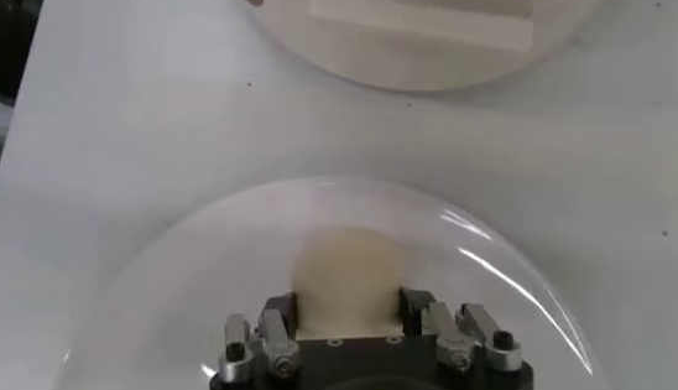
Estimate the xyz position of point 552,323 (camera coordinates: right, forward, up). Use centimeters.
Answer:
(13.3, 25.3, -8.0)

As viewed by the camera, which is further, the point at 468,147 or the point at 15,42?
the point at 15,42

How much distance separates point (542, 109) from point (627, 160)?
0.225 ft

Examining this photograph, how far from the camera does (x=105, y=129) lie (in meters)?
0.268

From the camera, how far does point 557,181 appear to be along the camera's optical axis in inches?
11.15

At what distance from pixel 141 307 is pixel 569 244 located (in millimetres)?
276

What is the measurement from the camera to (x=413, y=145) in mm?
283

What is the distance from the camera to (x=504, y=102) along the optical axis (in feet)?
0.963

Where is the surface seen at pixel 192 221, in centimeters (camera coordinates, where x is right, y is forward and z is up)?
(-8.7, 23.9, -1.5)

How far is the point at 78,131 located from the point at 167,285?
0.402 feet

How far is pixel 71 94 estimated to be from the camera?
0.270m

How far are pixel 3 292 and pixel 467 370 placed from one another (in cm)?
27.0

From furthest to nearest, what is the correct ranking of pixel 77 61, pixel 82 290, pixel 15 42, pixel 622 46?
1. pixel 15 42
2. pixel 622 46
3. pixel 77 61
4. pixel 82 290

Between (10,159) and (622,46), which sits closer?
(10,159)

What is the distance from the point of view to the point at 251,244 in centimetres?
24.6

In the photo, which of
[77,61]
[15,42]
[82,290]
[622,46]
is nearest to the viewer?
[82,290]

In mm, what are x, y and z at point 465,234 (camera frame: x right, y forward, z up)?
(79, 255, -25)

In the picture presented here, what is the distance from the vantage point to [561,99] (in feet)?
0.971

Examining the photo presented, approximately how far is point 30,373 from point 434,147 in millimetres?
291

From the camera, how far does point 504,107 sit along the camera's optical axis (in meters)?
0.293

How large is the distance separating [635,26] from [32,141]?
435 mm

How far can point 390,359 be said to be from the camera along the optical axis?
0.150 metres

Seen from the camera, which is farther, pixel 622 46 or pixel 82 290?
pixel 622 46
